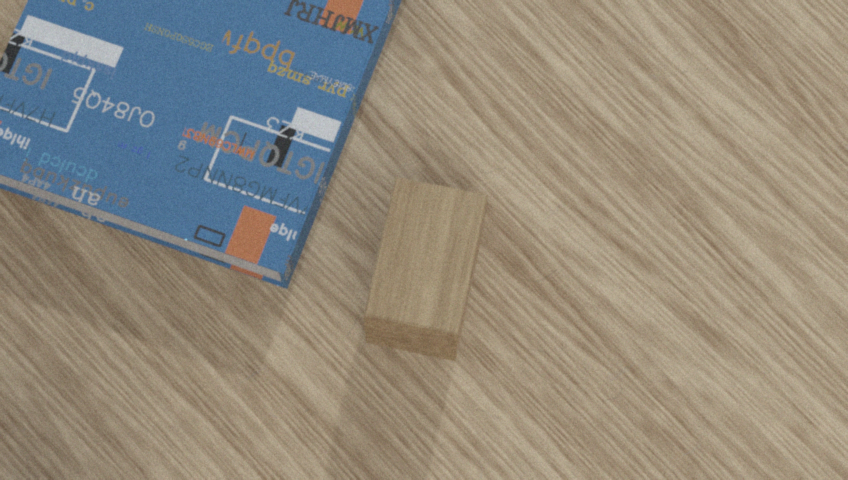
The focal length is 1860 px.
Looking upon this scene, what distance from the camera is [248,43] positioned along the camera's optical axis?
2.629 feet

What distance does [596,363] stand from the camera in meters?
0.785

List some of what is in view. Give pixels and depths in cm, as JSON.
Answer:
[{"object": "block", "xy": [424, 268], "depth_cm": 74.9}]

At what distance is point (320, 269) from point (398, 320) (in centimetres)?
6.7

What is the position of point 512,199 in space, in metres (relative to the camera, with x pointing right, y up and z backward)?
(0.038, 0.018, -0.807)

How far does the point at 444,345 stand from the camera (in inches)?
30.01

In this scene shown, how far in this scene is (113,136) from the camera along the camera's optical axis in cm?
78.8

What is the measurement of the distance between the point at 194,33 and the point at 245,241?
9.7 centimetres

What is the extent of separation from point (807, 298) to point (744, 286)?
0.089 feet

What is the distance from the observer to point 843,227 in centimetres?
80.4

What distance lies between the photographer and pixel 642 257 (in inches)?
31.47

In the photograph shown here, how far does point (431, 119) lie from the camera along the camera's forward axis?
81.7 centimetres

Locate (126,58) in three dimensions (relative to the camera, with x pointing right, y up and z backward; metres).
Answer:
(-0.128, 0.078, -0.799)

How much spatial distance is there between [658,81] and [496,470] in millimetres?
189

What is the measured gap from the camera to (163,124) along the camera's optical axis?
0.790 meters
